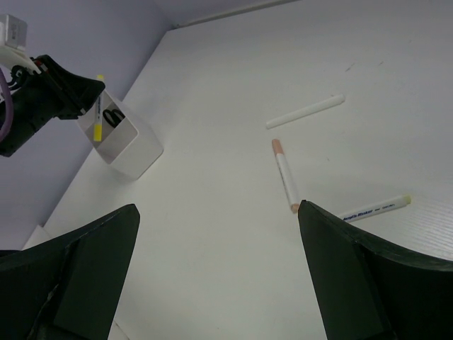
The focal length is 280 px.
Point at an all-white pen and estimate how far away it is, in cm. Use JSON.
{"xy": [306, 112], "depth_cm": 41.7}
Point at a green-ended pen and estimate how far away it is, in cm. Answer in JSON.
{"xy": [375, 208], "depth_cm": 30.5}
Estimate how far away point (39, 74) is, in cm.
39.0
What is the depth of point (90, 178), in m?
0.717
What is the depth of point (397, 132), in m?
0.332
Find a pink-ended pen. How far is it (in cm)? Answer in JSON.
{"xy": [284, 176], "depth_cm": 38.4}
